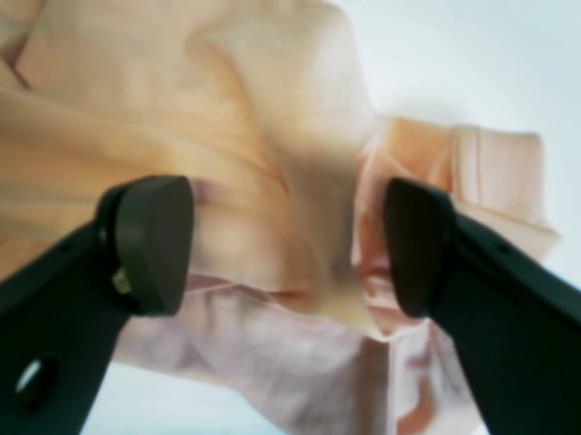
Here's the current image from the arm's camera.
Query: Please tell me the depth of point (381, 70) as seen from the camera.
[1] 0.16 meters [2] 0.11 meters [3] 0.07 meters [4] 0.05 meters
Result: 1
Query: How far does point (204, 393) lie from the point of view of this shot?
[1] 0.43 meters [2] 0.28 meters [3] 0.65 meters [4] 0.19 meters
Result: 4
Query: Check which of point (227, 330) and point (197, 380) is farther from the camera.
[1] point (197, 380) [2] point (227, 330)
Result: 1
